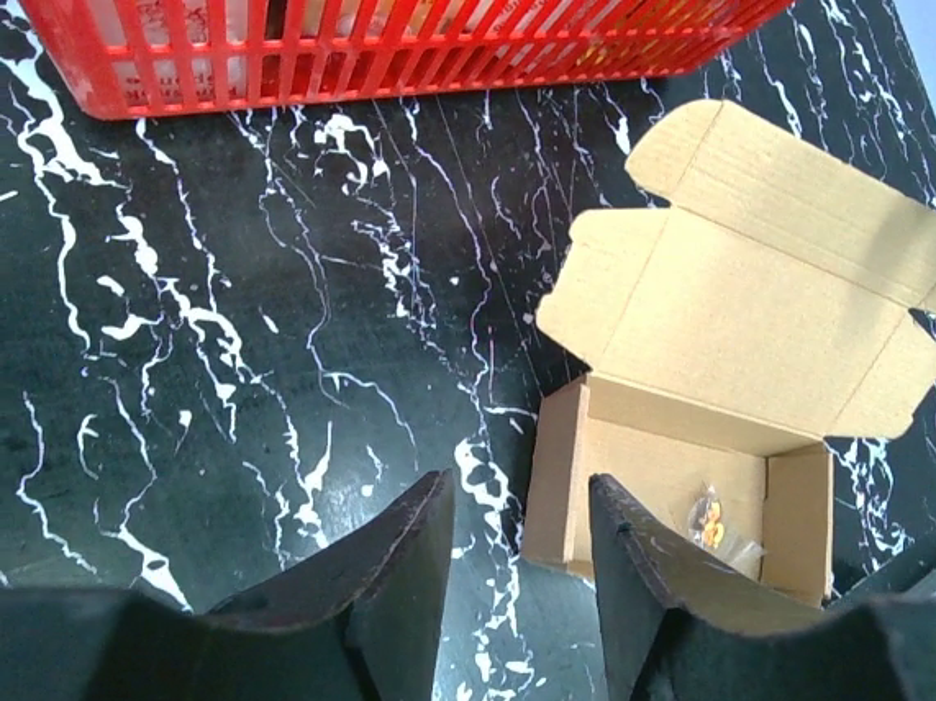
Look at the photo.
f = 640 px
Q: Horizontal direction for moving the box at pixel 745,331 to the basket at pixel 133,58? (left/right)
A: left
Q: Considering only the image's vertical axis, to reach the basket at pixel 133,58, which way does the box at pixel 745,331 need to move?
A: up
